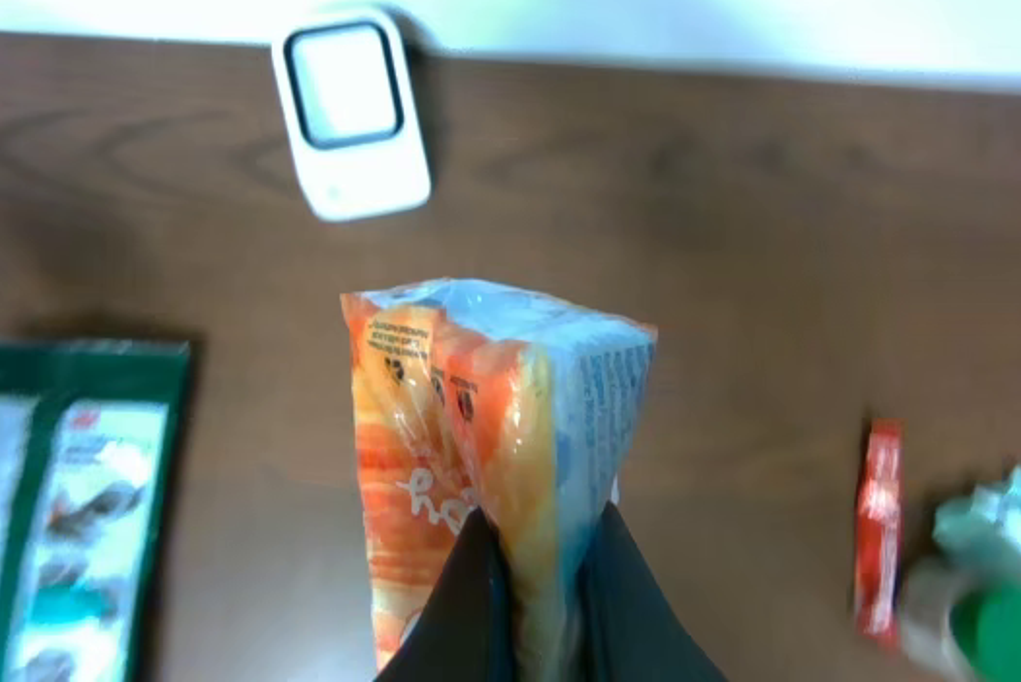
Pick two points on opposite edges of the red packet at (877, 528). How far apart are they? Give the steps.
Actual span ≈ 15.5 cm
Endpoints: (874, 637), (881, 420)
Span in pixels = √((881 − 874)² + (637 − 420)²) = 217 px
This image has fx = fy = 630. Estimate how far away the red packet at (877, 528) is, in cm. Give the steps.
Distance = focal length × actual span ÷ span in pixels = 630 × 15.5 ÷ 217 = 45.0 cm
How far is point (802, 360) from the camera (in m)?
0.488
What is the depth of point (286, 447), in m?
0.454
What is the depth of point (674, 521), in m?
0.457
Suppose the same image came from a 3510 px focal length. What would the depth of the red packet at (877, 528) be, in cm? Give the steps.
Distance = focal length × actual span ÷ span in pixels = 3510 × 15.5 ÷ 217 = 250.7 cm
